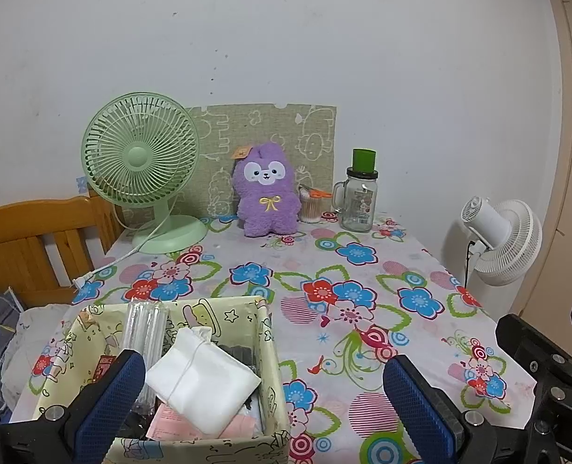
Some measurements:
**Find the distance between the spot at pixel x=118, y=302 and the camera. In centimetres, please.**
Estimated at 40.2cm.

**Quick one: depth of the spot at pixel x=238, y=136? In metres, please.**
It's about 0.673m away.

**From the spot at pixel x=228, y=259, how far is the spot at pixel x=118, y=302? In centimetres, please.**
That's roughly 21.9cm.

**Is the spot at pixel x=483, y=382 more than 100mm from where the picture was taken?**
yes

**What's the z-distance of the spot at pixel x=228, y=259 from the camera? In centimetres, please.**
I'd say 53.6cm.

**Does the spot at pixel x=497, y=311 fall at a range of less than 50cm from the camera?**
no

